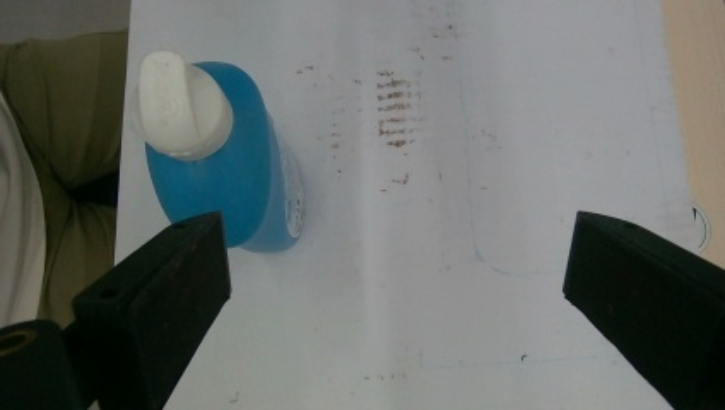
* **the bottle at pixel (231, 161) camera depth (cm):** 14.9
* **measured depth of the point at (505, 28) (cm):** 34.9
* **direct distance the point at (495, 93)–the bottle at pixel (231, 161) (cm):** 27.2
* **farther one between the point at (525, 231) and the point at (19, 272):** point at (19, 272)
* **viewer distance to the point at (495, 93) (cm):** 34.0
